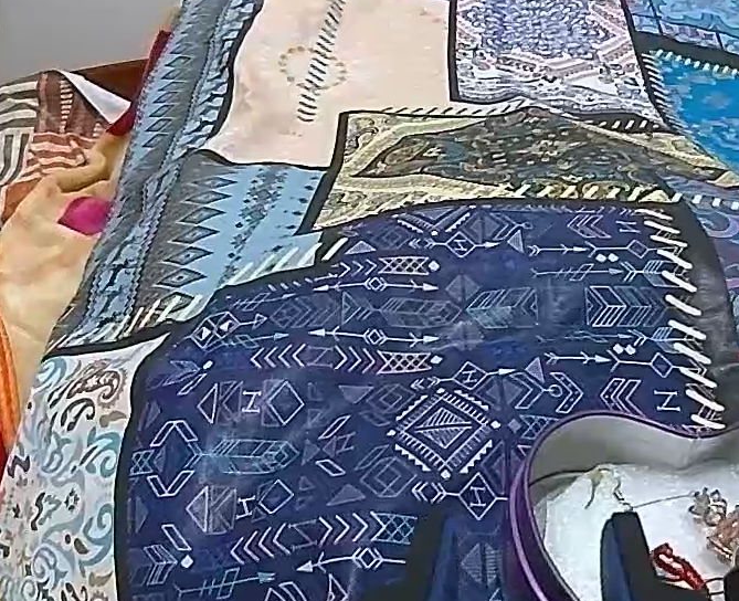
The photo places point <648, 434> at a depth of 6.8in.
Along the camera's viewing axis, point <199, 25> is 20.7in out.
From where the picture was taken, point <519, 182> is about 11.5in away.
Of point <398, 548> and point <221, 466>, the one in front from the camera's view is point <398, 548>.
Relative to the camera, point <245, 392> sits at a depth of 8.7in.
